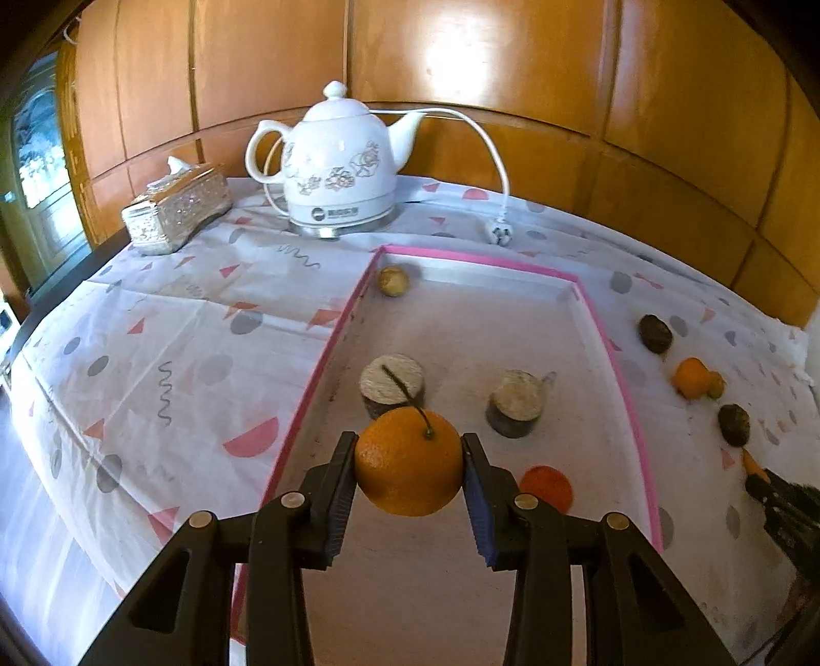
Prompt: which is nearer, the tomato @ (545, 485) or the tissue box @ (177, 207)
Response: The tomato is closer to the camera.

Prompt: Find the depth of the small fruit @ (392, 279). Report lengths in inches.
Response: The camera is 9.7 inches from the small fruit @ (392, 279).

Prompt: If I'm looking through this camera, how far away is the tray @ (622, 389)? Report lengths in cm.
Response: Roughly 16.7 centimeters from the viewpoint.

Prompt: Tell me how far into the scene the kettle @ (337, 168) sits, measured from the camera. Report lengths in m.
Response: Depth: 0.295 meters.

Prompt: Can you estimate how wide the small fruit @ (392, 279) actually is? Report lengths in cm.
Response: Approximately 2.7 centimeters.

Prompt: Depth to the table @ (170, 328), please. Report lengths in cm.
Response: Looks like 23.7 centimeters.

